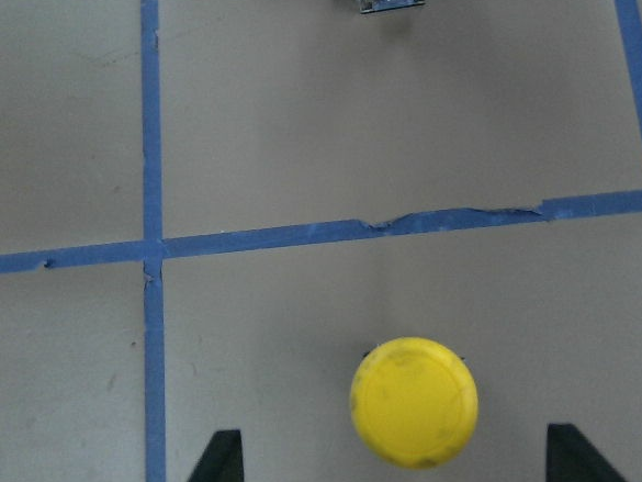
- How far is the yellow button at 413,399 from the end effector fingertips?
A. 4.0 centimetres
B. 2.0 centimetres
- B.
